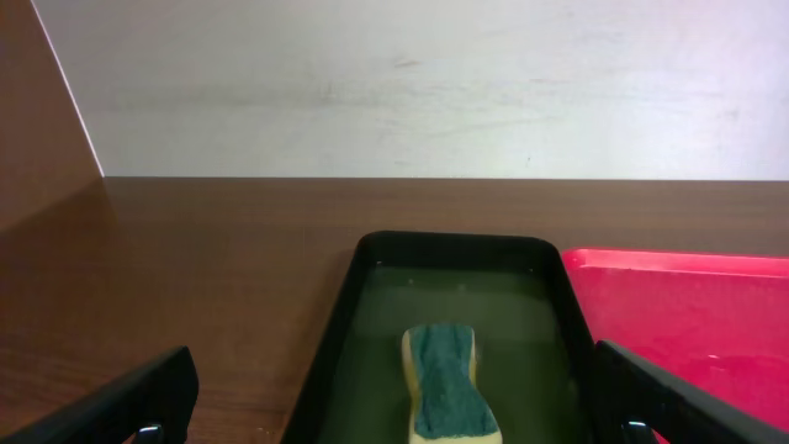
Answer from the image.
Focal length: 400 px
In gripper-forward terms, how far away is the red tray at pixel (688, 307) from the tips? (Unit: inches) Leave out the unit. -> 8.4
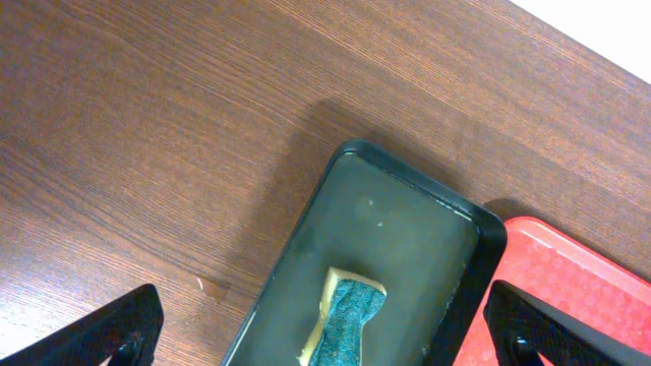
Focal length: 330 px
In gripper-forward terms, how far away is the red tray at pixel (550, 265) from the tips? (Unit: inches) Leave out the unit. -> 8.4
